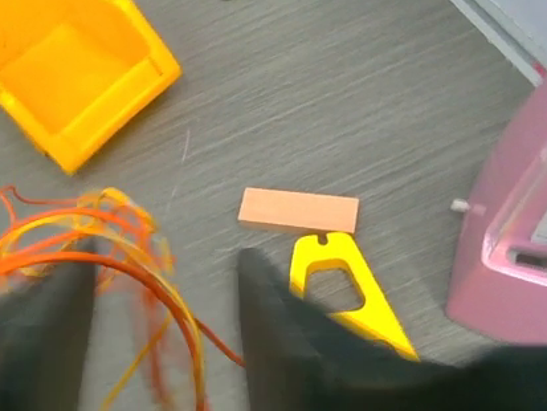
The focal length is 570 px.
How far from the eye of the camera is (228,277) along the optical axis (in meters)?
0.38

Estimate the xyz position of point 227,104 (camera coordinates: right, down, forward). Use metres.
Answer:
(-0.038, -0.080, 0.449)

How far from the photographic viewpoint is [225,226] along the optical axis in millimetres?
396

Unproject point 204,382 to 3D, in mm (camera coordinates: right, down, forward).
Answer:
(-43, 106, 344)

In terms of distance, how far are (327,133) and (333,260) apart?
10.6 cm

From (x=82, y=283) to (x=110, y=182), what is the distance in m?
0.31

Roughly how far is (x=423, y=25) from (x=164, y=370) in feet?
1.06

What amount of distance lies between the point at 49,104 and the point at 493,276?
363 mm

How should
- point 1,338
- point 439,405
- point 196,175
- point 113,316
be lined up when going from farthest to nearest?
point 196,175 > point 113,316 > point 1,338 > point 439,405

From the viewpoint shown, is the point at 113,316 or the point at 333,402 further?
the point at 113,316

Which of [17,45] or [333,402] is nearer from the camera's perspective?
[333,402]

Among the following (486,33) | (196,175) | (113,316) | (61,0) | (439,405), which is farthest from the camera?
(61,0)

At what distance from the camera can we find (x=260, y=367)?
115 millimetres

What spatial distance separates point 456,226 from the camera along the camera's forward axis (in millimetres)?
381

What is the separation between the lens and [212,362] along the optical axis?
1.152ft

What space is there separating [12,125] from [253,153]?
21.6 cm

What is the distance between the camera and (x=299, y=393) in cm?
8.1

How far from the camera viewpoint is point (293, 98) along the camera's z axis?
0.45 m

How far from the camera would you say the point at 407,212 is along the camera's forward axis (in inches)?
15.29

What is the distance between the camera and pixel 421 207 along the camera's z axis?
38.9 cm

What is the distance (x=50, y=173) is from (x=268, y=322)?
37.8cm

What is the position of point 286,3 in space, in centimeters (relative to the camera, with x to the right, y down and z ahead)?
(0.9, -17.4, 49.7)

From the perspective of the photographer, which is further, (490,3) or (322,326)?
(490,3)
